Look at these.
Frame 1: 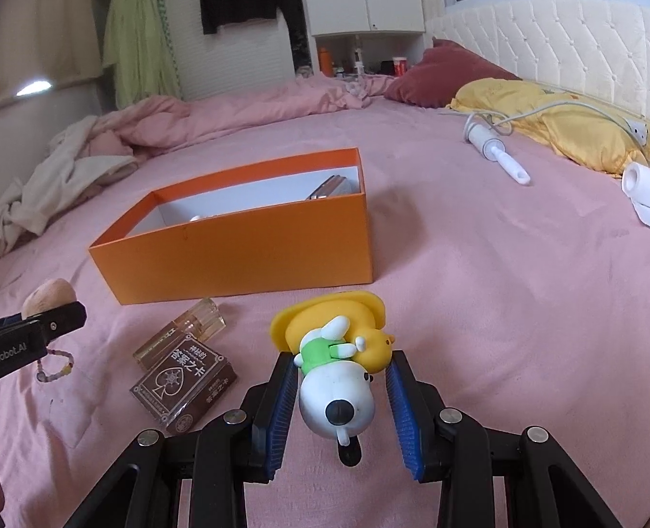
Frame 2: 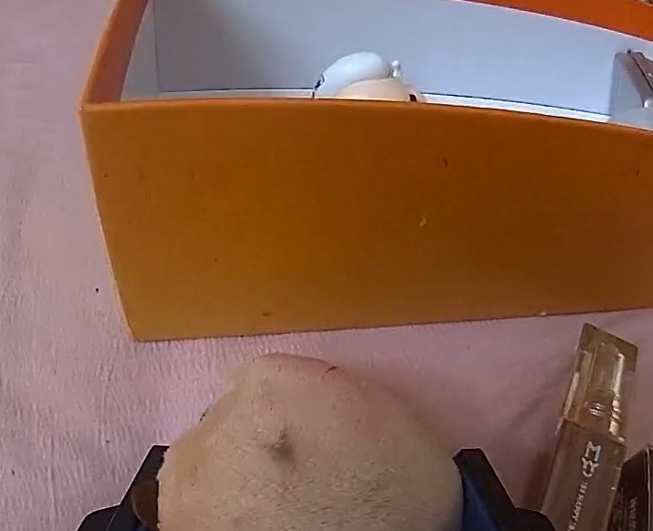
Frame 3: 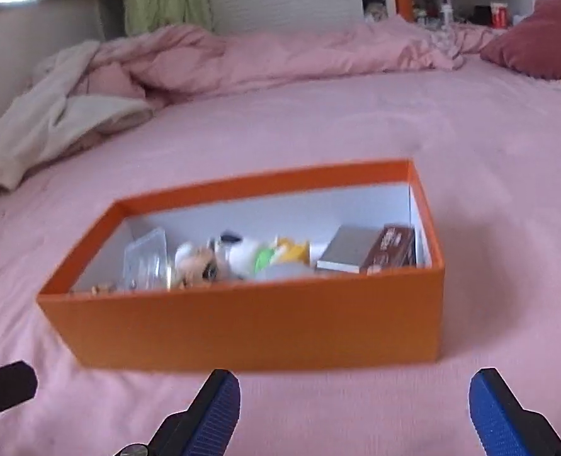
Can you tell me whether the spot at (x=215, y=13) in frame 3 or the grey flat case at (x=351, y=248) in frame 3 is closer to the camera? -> The grey flat case at (x=351, y=248) in frame 3
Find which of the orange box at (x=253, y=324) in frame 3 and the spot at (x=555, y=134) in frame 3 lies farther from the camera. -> The spot at (x=555, y=134) in frame 3
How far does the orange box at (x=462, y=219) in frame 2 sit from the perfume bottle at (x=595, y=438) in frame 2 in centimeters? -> Roughly 5.8cm
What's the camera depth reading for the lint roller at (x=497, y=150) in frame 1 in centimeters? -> Roughly 36.9cm
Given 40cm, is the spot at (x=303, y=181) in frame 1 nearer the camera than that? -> Yes
